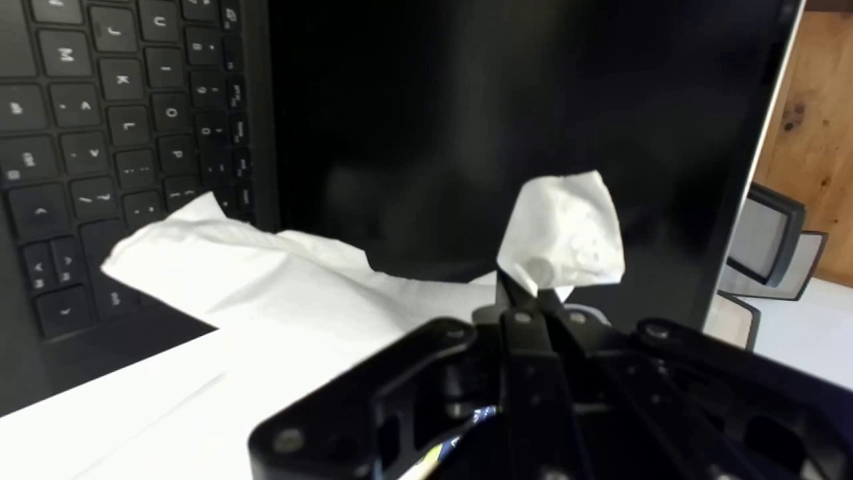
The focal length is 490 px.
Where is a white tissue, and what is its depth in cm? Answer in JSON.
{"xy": [561, 247], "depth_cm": 15.2}
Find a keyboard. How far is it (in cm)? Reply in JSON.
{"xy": [125, 139], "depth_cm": 20.8}
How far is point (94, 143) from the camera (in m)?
0.20
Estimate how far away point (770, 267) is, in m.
1.27
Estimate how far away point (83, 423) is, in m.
0.25
